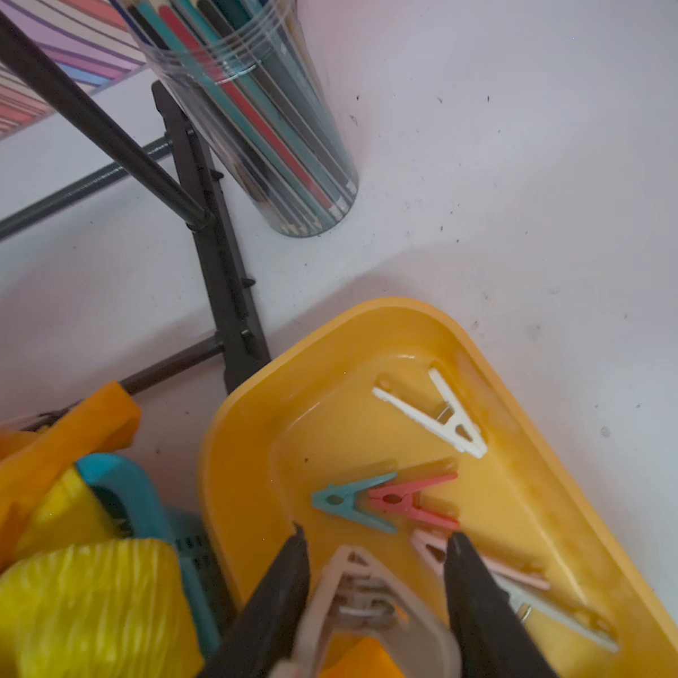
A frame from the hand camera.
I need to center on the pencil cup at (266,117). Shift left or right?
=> Left
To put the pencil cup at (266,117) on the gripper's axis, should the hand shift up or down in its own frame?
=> Up
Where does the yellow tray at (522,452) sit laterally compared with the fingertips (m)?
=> Right: 0.078 meters
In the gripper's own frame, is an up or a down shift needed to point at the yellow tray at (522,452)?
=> Down
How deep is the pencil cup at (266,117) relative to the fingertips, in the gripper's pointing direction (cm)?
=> Approximately 17.1 centimeters
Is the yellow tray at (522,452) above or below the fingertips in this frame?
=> Above
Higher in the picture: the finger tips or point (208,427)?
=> Point (208,427)
